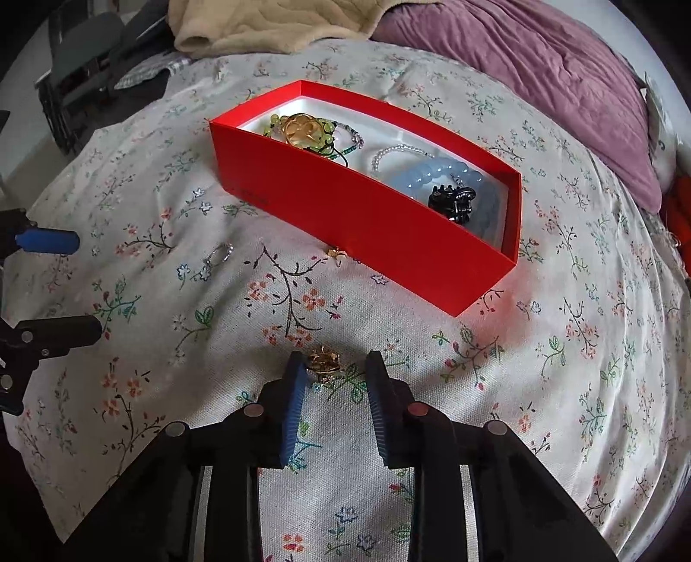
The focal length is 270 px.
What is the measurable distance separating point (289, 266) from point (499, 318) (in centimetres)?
12.8

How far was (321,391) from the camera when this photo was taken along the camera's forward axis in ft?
0.388

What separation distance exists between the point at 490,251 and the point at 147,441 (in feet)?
0.593

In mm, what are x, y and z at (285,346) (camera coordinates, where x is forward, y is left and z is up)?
(125, 25, -26)

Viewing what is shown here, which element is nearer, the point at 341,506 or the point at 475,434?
the point at 475,434

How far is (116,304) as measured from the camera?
4.75 inches

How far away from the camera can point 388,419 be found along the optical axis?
0.243 ft

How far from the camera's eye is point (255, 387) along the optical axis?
11.5 cm

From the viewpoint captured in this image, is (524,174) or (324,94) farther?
(524,174)

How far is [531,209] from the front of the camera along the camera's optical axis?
191mm

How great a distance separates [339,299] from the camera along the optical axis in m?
0.137

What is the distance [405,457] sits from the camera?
0.063 metres

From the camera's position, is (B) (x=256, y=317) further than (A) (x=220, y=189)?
No

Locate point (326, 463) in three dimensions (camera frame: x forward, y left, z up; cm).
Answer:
(10.2, 0.5, -7.7)

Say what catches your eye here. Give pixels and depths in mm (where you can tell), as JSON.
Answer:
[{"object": "green bead bracelet", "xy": [276, 126]}, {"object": "purple pillow", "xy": [539, 73]}, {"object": "gold pendant", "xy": [302, 128], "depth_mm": 138}, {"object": "pale blue bead bracelet", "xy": [440, 172]}, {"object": "clear bead strand", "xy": [397, 148]}, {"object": "gold brooch", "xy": [324, 361], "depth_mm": 124}]

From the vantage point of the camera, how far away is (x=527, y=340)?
126 millimetres

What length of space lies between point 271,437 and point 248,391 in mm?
52

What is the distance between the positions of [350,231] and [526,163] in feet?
0.839
